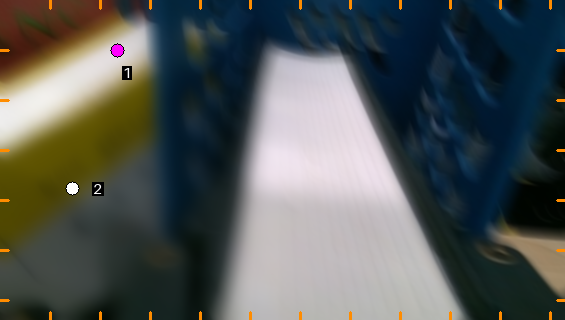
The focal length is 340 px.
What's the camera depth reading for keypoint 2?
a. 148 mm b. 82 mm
b
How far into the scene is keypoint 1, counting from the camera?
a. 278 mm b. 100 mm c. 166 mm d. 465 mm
b
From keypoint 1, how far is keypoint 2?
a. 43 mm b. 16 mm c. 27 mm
a
